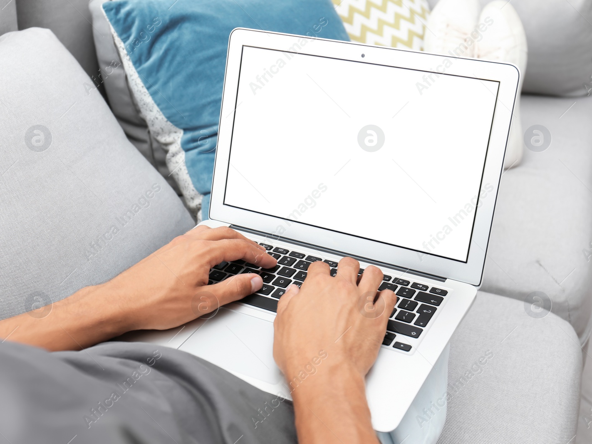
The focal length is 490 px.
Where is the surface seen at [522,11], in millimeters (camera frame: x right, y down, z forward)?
(642, -599, 1389)

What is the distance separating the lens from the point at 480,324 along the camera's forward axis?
82cm

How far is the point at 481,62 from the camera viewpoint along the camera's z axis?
66 centimetres

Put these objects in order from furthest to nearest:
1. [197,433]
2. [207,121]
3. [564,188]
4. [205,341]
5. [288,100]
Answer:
[564,188], [207,121], [288,100], [205,341], [197,433]

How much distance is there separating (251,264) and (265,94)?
0.28 meters

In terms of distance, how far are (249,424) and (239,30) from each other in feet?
1.99

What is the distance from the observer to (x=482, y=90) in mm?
659

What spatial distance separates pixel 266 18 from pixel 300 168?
1.31 ft

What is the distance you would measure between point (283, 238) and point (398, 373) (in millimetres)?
330

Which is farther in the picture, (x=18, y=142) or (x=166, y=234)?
(x=166, y=234)

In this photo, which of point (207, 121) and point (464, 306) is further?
point (207, 121)

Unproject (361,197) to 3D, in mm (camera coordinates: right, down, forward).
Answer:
(101, -38, 750)

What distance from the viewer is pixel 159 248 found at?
2.54 ft

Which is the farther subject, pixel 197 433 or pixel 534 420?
pixel 534 420

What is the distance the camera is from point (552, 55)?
1.43 m

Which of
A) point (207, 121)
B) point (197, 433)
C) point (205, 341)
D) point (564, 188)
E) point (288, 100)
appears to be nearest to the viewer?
point (197, 433)

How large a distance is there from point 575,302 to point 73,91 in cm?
100

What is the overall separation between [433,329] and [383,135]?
29cm

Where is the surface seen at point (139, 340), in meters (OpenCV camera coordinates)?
(-0.21, 0.16, 0.65)

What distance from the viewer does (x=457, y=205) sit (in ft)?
2.26

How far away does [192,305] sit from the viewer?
64 centimetres

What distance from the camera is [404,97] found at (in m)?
0.71

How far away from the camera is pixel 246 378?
0.58m
